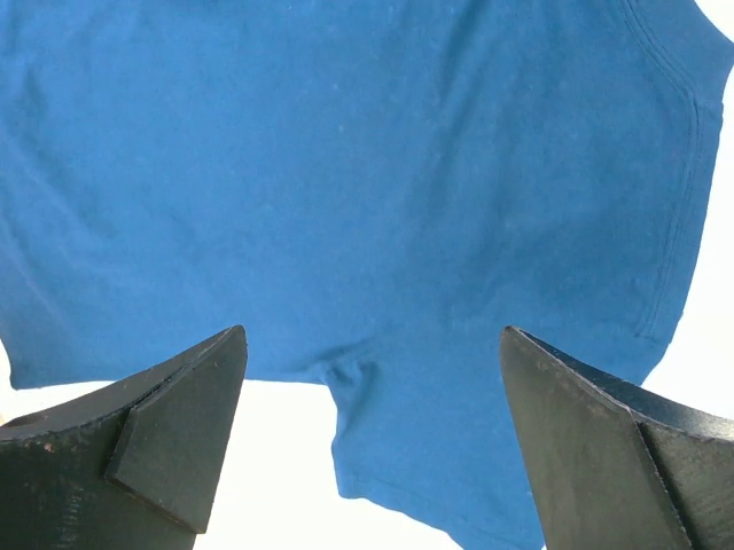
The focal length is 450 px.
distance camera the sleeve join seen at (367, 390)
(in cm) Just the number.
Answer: 32.5
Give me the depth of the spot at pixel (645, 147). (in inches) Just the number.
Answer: 8.8
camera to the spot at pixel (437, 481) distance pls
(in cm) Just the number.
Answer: 33.0
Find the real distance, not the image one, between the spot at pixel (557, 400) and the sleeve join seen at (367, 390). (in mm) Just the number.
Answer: 234
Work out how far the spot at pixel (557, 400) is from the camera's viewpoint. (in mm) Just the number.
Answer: 102
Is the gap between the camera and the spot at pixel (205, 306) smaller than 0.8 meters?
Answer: yes
